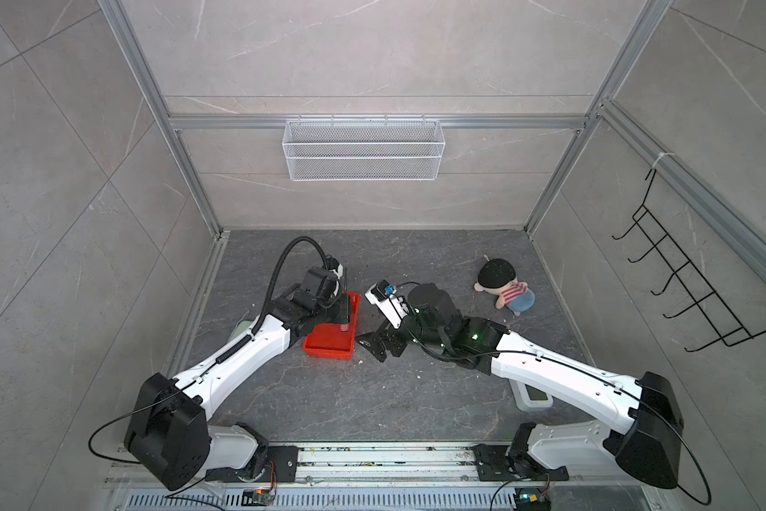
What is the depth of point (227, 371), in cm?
46.7
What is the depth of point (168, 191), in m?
0.981
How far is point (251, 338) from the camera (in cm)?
52.0
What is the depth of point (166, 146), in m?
0.962
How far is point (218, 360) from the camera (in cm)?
46.1
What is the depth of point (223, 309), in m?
1.018
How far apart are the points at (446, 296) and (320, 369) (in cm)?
48.8
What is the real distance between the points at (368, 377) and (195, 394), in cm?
52.9
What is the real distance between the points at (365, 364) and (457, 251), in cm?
53.3
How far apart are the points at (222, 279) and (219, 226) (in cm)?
26.3
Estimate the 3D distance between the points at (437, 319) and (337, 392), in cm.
43.4
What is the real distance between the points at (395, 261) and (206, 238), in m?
0.710
